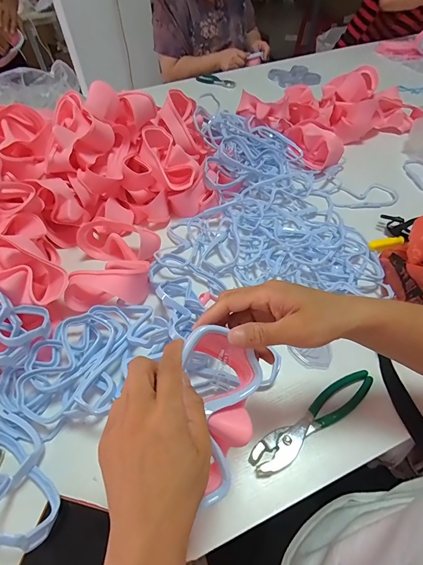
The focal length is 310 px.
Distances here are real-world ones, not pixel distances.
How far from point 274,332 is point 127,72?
2.059 m

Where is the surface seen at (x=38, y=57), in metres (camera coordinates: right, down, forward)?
(-1.102, -1.430, 2.002)

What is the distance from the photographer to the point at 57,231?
628 mm

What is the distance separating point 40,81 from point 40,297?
711 millimetres

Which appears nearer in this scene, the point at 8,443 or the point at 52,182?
the point at 8,443

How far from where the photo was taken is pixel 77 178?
598mm

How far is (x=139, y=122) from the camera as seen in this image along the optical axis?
616mm

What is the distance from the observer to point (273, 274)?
54.2cm

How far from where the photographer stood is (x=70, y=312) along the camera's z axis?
1.698ft

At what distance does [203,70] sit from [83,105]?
96.2cm

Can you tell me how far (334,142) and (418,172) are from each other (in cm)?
22.0

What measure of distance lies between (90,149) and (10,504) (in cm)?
57.2

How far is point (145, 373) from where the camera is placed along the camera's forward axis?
239mm

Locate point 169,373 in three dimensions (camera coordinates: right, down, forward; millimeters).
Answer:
(-31, 68, 235)

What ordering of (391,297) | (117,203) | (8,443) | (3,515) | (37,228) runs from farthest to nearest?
(117,203) → (37,228) → (391,297) → (8,443) → (3,515)

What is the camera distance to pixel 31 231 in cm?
54.3

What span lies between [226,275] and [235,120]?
44.2cm

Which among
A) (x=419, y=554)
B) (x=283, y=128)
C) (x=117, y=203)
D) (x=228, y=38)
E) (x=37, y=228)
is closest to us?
(x=419, y=554)

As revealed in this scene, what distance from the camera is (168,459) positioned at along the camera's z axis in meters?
0.195

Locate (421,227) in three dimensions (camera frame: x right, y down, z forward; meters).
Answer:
(0.322, -0.084, 0.483)

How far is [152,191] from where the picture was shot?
26.37 inches

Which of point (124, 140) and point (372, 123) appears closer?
point (124, 140)

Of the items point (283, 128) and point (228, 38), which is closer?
point (283, 128)
